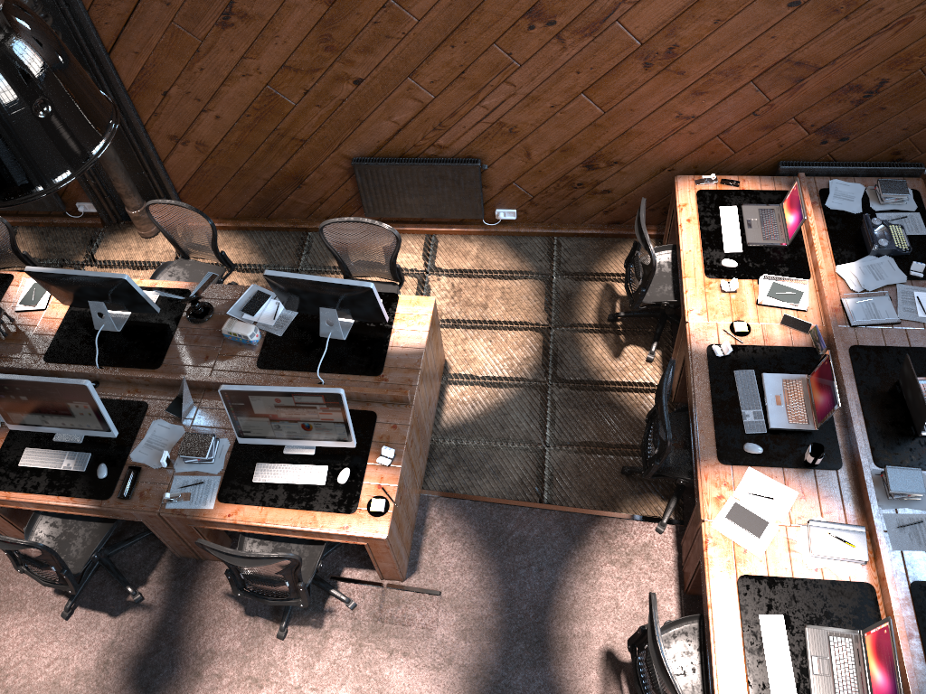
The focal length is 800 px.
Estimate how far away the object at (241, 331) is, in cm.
535.9
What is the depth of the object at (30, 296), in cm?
573.6
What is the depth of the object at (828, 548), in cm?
423.9
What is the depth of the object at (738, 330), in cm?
510.8
